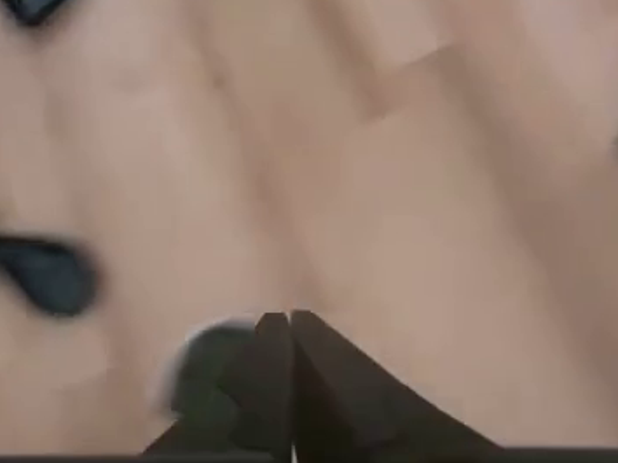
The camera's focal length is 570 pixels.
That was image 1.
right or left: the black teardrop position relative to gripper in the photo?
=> left
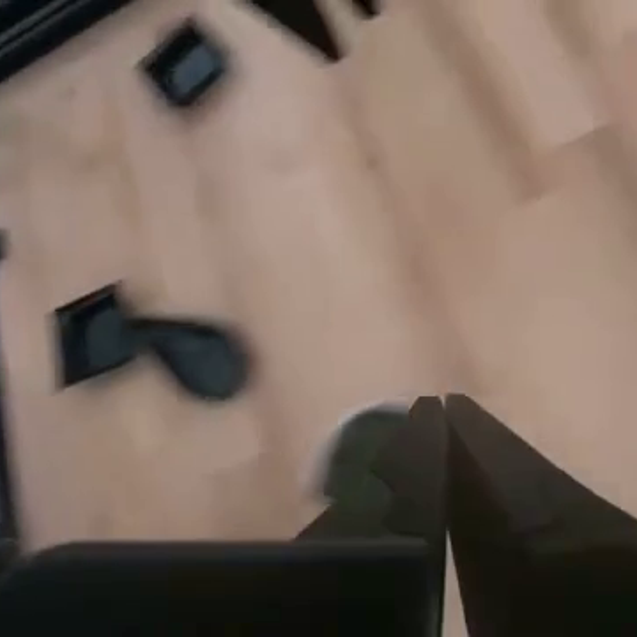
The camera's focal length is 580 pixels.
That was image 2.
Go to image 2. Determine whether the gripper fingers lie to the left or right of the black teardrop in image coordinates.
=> right
